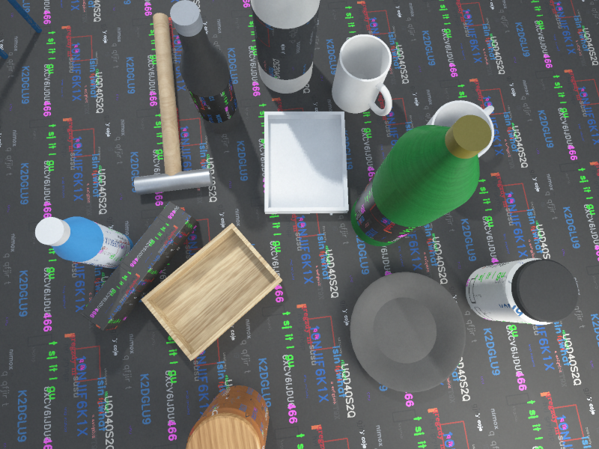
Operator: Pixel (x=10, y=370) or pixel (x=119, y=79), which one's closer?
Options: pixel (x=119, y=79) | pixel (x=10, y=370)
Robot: pixel (x=10, y=370)
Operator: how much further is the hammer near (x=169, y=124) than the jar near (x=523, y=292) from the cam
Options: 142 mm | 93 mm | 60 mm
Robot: 142 mm
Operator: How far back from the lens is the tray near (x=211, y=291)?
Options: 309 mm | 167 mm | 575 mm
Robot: 575 mm
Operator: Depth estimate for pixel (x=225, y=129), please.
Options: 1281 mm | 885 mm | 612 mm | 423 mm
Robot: 612 mm
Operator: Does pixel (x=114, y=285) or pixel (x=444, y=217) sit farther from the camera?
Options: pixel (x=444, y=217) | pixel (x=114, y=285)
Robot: pixel (x=444, y=217)
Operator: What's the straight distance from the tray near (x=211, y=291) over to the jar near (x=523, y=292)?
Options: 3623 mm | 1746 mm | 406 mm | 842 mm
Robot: 406 mm
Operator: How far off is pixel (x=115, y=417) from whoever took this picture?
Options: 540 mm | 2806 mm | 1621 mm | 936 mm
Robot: 540 mm
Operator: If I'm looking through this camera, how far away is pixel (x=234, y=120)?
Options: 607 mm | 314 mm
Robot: 607 mm
